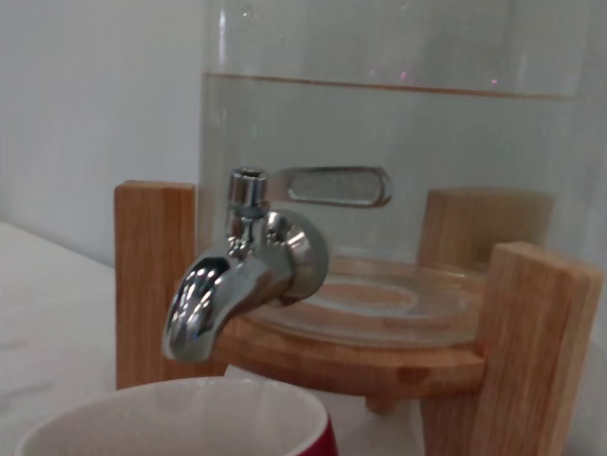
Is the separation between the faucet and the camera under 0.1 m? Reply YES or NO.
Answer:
NO
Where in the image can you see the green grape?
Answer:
I can't see the green grape here.
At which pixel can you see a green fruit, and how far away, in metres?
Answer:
No green fruit in view, so I can't say.
